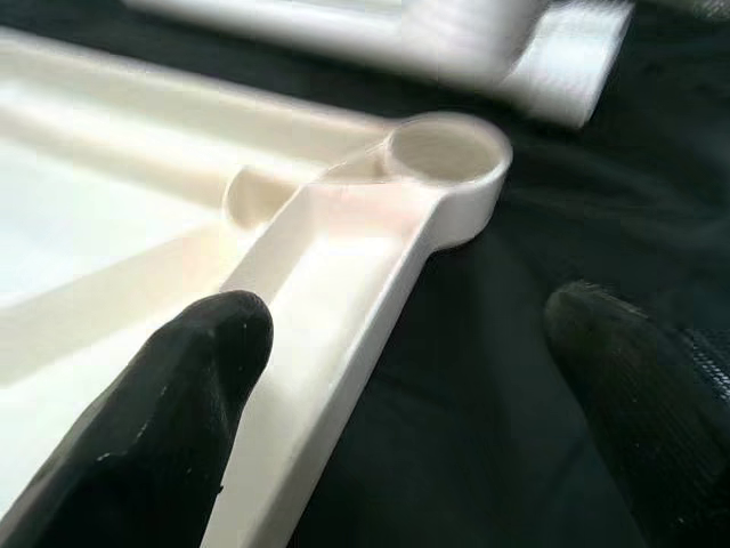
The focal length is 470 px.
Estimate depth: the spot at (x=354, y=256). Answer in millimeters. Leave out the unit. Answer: 186
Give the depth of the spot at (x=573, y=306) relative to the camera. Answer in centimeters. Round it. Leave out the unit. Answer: 9
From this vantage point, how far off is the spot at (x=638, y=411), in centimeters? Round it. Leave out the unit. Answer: 7
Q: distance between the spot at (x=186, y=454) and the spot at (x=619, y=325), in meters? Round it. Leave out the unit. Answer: 0.07
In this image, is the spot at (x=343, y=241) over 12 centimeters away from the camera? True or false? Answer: True
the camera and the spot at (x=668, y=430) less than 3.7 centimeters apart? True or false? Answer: False
